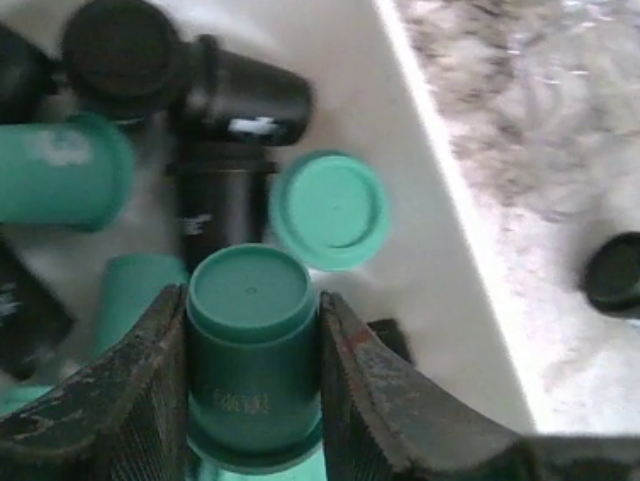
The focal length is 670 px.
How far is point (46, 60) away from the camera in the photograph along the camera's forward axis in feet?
0.607

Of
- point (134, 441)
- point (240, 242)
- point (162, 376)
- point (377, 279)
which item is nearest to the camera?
point (134, 441)

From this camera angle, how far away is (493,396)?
0.196 m

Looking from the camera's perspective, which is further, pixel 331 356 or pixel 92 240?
pixel 92 240

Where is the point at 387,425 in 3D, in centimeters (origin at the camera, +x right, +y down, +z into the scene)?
(0.8, 2.1, 7.7)

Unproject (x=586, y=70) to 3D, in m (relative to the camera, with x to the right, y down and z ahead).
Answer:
(0.095, -0.061, 0.243)

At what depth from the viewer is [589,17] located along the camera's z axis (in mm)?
244

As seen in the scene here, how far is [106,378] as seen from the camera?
92 mm

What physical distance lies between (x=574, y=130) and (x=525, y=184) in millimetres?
36

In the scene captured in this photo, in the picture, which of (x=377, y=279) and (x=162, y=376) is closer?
(x=162, y=376)

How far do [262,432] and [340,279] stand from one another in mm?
111

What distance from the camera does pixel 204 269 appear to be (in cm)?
13.1

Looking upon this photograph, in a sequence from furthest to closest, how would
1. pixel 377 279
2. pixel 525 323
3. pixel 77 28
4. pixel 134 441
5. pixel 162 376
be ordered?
pixel 525 323 → pixel 377 279 → pixel 77 28 → pixel 162 376 → pixel 134 441

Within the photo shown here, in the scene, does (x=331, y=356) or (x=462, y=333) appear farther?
(x=462, y=333)

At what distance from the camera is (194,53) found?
196 millimetres

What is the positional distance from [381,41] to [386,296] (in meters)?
0.086

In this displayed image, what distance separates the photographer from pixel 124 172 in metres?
0.187

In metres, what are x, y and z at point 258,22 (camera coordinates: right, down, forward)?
(-0.021, -0.074, 0.225)

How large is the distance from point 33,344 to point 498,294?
5.01 inches

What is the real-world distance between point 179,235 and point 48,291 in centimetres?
4.9

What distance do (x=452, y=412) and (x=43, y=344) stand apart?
0.432ft

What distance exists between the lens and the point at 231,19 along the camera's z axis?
0.741ft

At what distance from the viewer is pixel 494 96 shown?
0.906 feet
